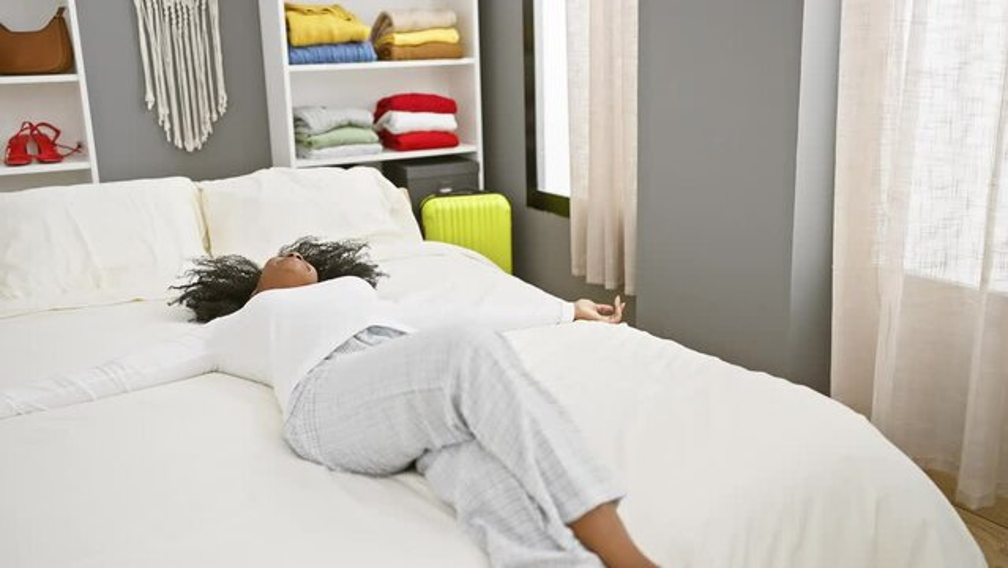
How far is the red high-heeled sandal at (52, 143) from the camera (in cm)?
295.7
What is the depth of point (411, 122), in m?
3.48
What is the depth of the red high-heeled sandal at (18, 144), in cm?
291.6
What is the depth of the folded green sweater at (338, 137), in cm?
332.8
